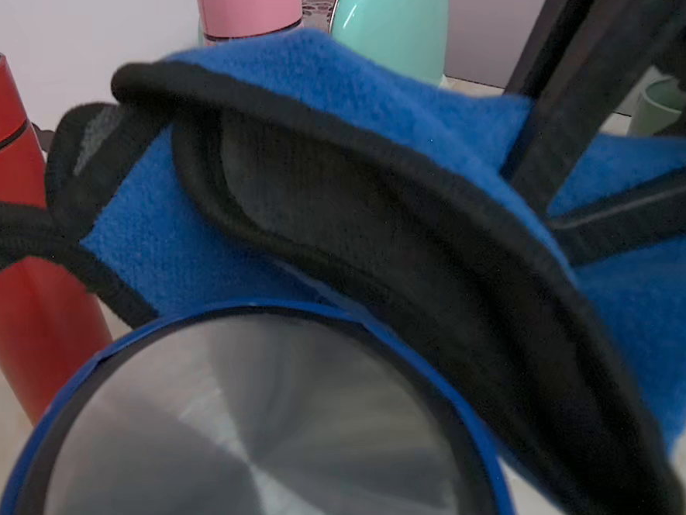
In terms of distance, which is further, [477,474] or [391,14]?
[391,14]

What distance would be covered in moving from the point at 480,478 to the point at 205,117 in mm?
71

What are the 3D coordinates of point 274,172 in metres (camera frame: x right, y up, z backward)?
(-0.013, 0.015, -0.095)

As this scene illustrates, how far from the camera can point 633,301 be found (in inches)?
3.84

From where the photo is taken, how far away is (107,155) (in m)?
0.096

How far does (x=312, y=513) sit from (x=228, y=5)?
0.274 m

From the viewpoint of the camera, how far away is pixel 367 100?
0.296 ft

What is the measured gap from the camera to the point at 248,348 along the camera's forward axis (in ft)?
0.261

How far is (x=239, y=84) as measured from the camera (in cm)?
9.0

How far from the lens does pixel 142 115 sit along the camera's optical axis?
95mm

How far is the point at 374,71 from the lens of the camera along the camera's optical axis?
0.093 metres

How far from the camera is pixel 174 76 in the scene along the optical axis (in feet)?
0.294

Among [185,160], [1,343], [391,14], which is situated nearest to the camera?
[185,160]

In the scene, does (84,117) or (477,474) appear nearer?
(477,474)

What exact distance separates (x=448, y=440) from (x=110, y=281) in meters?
0.068

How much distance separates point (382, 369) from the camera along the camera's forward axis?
82 mm

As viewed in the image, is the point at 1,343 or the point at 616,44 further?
the point at 1,343

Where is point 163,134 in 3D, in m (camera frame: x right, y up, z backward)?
(-0.035, 0.023, -0.096)

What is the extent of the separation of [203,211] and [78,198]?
0.086 feet

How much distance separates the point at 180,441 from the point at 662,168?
10.0 cm

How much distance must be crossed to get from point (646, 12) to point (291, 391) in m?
0.082

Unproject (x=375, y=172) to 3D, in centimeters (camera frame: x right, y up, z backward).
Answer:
(0.5, 1.4, -9.2)

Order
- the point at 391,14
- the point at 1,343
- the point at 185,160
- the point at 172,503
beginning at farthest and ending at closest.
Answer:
1. the point at 391,14
2. the point at 1,343
3. the point at 185,160
4. the point at 172,503
